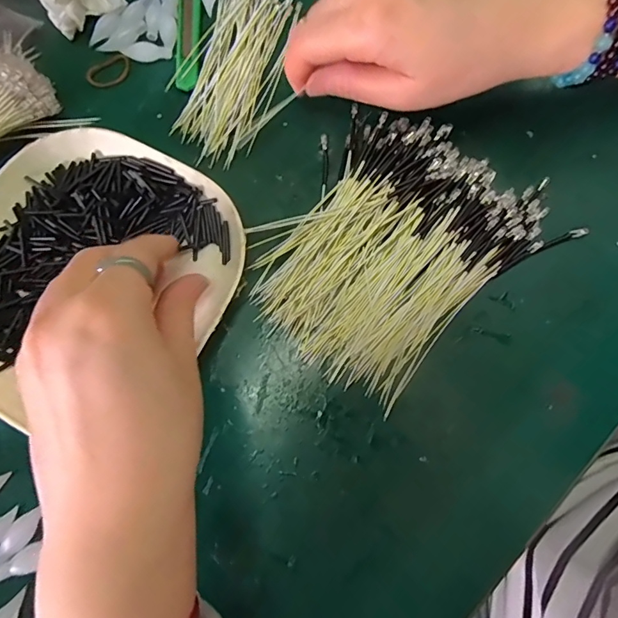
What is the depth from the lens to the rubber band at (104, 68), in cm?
26.9
